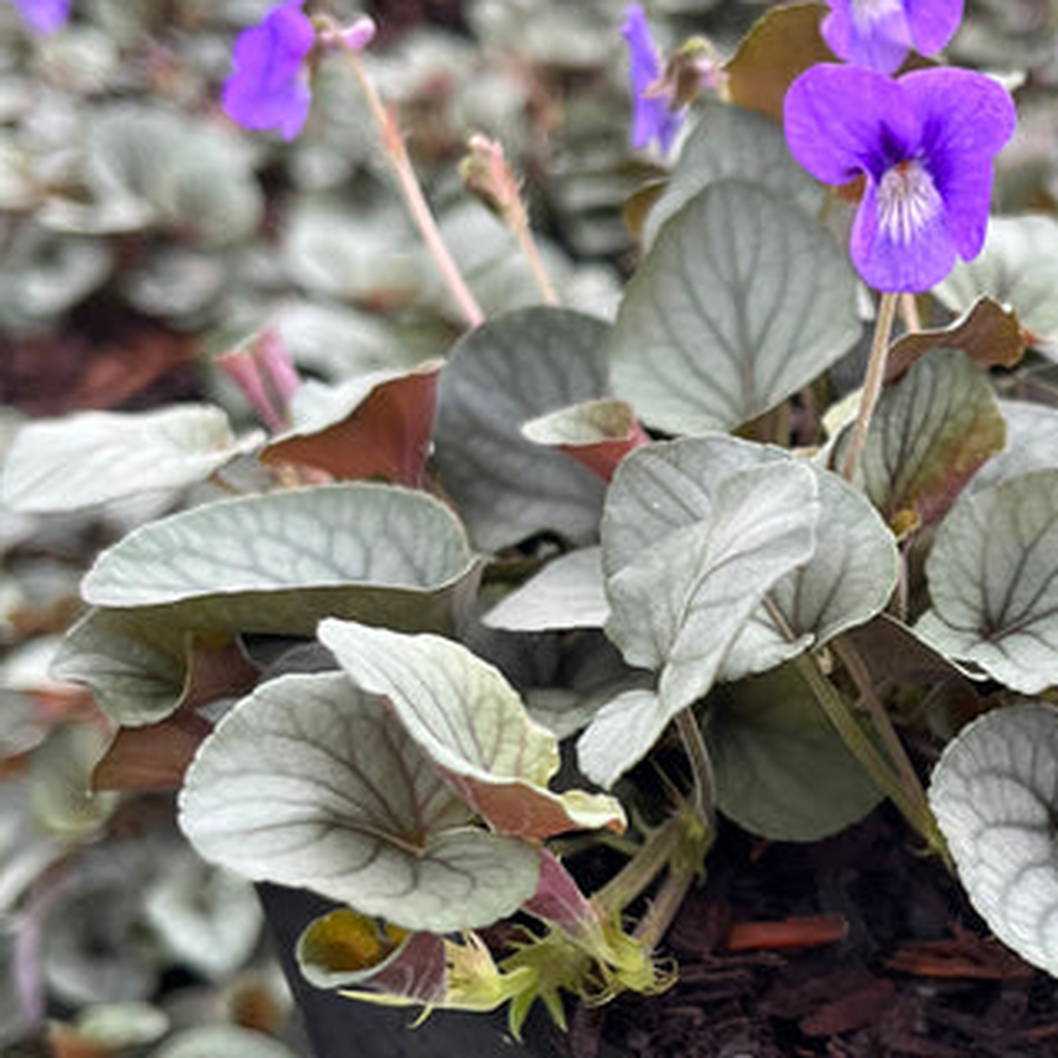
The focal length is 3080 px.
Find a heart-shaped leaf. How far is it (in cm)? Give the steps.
Pixel: (285, 562)
Edge pixels: (81, 582), (468, 545)
Apparent size = sqrt((468 - 81)^2 + (582 - 545)^2) = 389 px
Physical size ≈ 3.9 cm
Depth = focal length * physical size / apparent size = 3080 * 3.9 / 389 = 30.9 cm
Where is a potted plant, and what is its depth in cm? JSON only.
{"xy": [906, 829], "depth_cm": 33.6}
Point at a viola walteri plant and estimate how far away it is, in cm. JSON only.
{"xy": [866, 535], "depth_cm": 28.9}
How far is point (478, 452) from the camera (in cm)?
34.1
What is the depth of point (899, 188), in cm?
28.6
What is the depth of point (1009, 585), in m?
0.302
